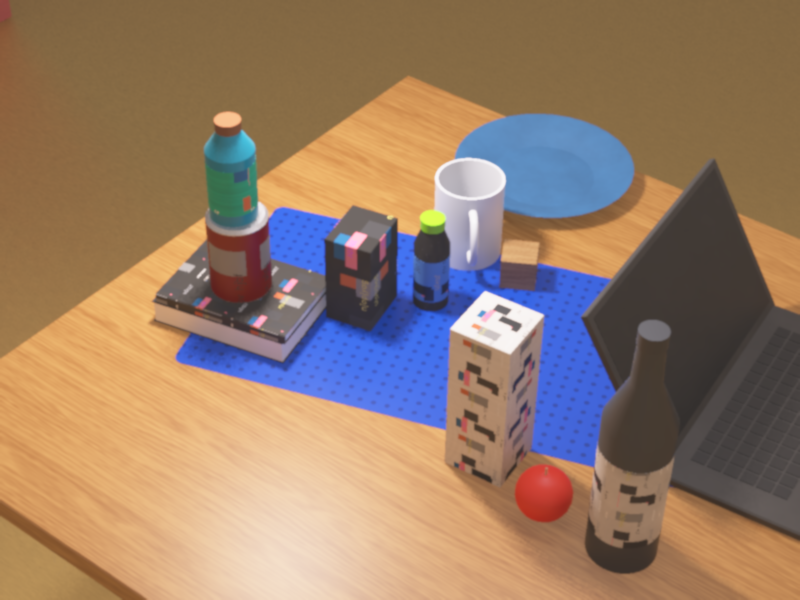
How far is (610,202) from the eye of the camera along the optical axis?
2.044 m

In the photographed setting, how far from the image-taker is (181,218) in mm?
3183

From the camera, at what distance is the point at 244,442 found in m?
1.733

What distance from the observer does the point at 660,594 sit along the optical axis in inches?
62.01

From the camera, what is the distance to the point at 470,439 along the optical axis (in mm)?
1665

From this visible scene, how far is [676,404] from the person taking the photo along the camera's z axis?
1722 mm

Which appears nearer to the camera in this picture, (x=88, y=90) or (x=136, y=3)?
(x=88, y=90)

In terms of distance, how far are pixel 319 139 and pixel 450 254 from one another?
33.7cm

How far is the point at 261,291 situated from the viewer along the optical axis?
1.845m

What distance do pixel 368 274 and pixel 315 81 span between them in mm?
1838

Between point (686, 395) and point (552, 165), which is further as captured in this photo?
point (552, 165)

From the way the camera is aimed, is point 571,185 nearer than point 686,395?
No

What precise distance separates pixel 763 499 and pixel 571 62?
2.150m

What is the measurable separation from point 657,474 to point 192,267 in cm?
67.4

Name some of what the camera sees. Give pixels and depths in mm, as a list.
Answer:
- bottle (431, 263): 1858 mm

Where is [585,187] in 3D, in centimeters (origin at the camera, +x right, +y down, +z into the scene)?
(25.2, -15.3, 210.4)

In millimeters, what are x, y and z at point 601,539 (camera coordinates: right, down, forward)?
(205, 244, 1577)

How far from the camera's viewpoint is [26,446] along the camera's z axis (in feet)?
5.659
